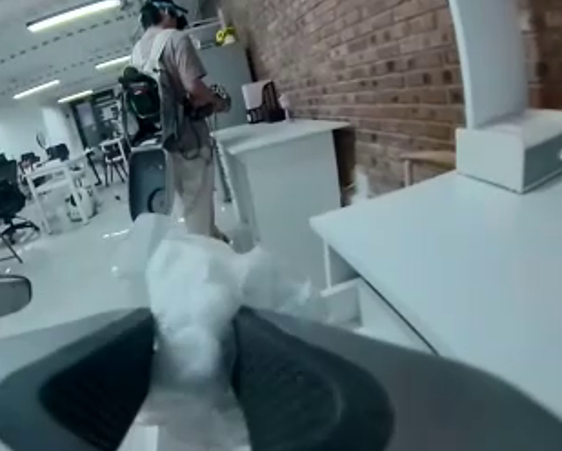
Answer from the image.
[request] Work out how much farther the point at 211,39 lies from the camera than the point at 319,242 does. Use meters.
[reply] 0.71 m.
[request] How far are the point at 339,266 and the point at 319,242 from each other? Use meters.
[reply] 1.05 m.
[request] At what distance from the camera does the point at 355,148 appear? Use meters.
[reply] 1.38 m.
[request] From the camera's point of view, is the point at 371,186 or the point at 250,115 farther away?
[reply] The point at 250,115.
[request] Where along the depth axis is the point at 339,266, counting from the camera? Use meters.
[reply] 0.48 m.
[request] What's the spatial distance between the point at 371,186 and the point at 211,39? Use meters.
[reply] 2.11 m.
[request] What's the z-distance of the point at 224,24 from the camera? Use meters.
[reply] 2.35 m.
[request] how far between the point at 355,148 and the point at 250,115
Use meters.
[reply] 1.02 m.
